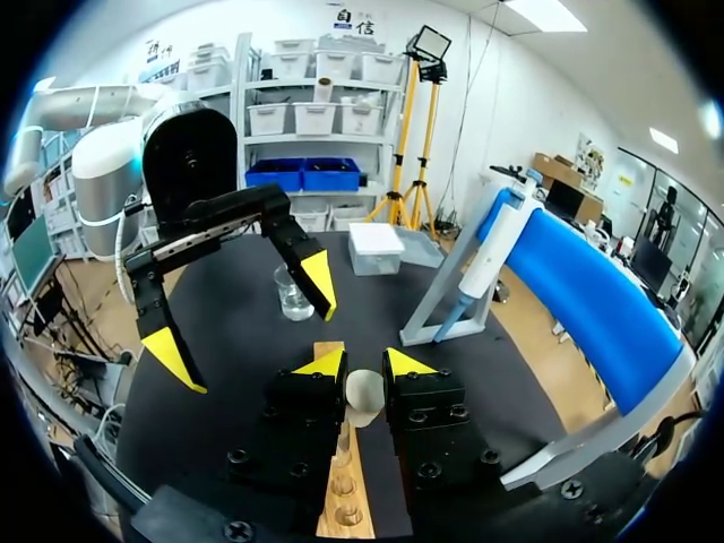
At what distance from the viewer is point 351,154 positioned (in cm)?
209.3

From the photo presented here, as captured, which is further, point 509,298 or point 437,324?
point 509,298

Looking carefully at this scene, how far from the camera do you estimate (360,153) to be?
82.60 inches

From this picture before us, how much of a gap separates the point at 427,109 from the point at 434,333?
88.38 inches

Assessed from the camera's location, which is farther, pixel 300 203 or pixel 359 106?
pixel 300 203

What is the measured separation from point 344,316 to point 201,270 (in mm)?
365

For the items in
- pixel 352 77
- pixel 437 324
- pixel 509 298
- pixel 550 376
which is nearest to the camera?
pixel 437 324

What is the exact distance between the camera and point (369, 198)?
87.68 inches

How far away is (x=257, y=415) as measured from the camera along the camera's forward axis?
246mm

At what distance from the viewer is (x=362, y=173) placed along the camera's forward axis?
1820mm

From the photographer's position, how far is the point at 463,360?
351mm

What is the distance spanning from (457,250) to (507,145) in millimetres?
2885

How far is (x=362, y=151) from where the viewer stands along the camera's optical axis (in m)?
2.088

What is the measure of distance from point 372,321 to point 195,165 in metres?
0.363

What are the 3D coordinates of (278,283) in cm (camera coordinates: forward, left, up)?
(35.3, 13.7, -2.9)

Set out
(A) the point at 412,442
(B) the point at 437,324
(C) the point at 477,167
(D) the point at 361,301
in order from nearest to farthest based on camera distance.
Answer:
(A) the point at 412,442, (B) the point at 437,324, (D) the point at 361,301, (C) the point at 477,167

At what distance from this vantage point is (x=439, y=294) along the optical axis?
322mm

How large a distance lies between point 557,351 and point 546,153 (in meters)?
2.695

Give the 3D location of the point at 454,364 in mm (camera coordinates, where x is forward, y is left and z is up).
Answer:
(342, -140, -160)

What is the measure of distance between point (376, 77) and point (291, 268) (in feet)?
5.731

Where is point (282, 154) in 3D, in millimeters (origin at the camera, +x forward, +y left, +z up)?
(1957, 789, 1028)

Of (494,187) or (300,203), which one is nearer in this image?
(494,187)

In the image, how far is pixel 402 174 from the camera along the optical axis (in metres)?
2.242
